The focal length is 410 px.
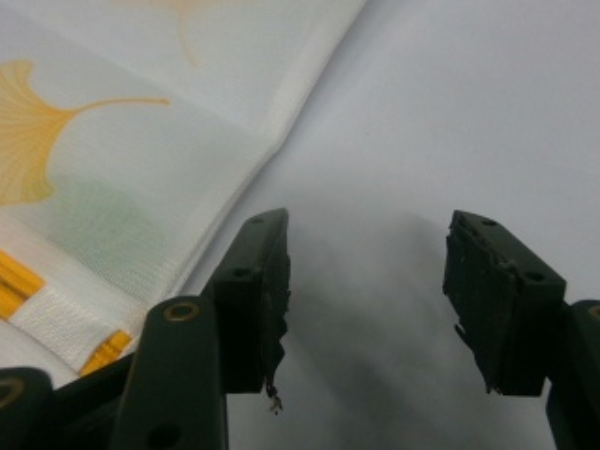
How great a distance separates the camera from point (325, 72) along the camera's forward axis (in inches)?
6.36

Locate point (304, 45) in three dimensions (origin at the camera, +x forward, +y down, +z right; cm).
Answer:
(16.5, -7.2, 0.2)

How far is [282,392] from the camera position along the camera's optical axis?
11.4 centimetres

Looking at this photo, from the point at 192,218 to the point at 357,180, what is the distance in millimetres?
57

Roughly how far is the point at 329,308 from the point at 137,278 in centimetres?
5.4

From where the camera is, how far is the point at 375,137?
15.1cm

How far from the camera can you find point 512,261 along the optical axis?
0.242 ft

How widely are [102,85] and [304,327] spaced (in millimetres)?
115

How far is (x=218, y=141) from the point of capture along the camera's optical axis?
14.6 centimetres

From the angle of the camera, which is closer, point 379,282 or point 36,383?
point 36,383

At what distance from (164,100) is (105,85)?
0.89 inches

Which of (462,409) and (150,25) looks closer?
(462,409)

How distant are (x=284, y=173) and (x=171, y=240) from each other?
4.4 cm

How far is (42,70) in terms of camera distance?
15.7 centimetres

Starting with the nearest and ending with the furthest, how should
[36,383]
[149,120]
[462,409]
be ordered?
[36,383], [462,409], [149,120]

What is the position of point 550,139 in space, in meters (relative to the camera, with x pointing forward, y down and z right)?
(0.154, -0.034, 0.099)

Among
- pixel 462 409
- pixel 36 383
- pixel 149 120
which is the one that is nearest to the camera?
pixel 36 383

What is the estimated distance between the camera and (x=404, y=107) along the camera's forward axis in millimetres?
157

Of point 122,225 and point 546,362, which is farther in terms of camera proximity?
point 122,225

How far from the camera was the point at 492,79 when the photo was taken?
0.541ft

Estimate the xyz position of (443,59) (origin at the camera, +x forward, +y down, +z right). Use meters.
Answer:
(0.168, -0.070, 0.061)

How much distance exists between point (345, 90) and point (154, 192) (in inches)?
3.18

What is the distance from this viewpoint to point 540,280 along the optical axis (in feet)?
0.223
